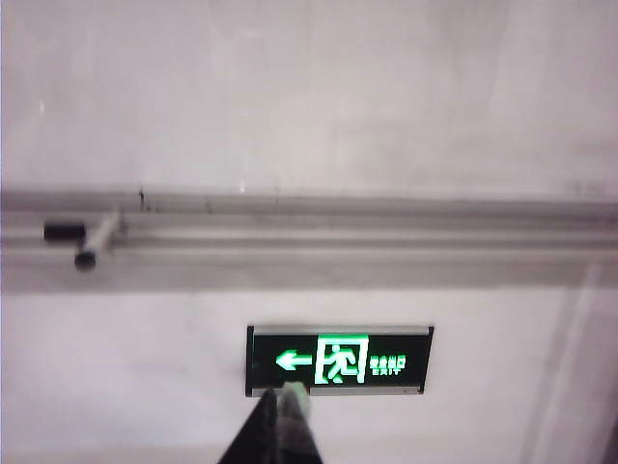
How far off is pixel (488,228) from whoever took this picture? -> ~19.1in
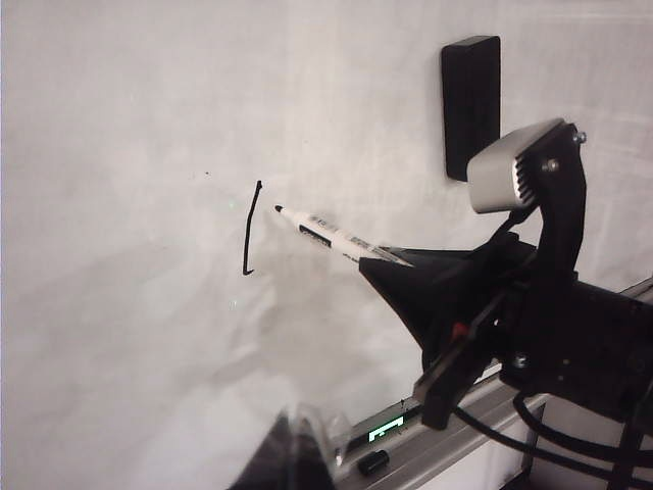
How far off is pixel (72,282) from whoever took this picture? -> ~11.1in
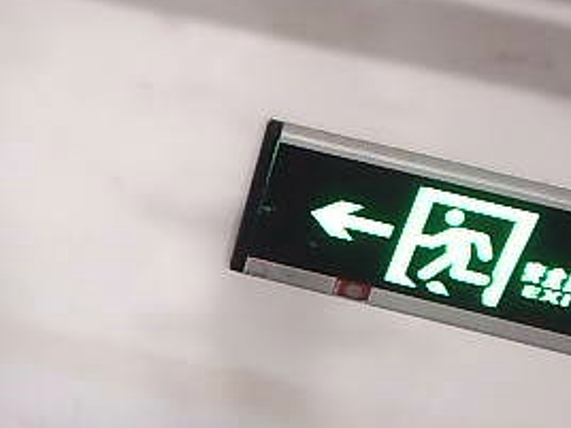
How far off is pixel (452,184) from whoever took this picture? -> ~31.1in
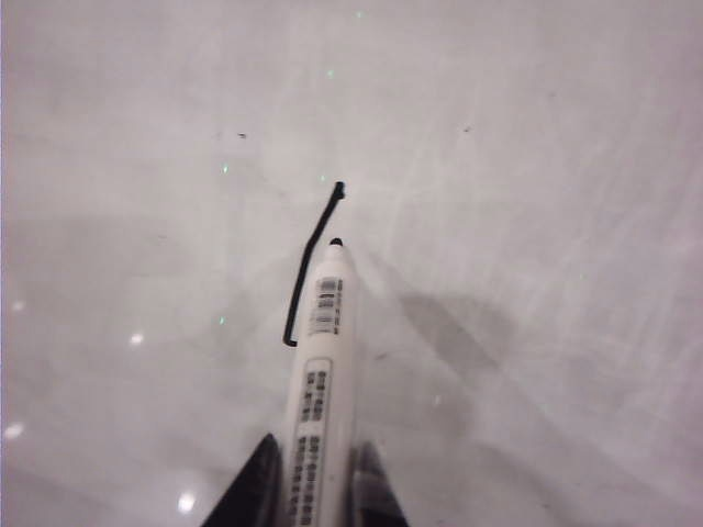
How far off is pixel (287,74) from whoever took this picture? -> ~6.8in
